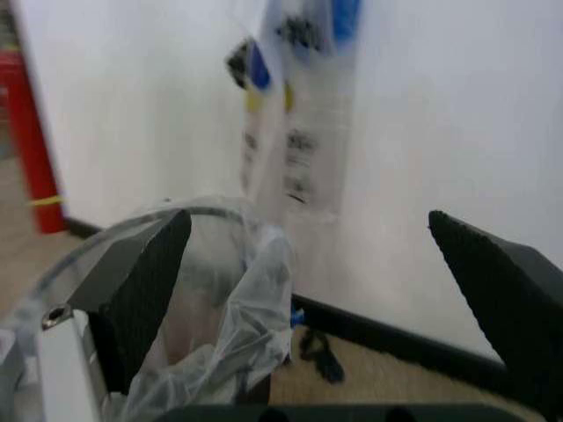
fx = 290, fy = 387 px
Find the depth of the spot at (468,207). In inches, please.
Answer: Approximately 16.9 inches.
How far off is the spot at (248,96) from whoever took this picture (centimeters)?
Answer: About 50.5 centimeters from the camera.
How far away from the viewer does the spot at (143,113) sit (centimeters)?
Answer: 66.7 centimeters.
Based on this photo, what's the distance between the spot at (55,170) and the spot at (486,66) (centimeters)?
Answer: ~112.5 centimeters
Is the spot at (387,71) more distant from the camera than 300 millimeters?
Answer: yes
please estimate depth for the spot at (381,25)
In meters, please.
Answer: The depth is 0.416 meters.
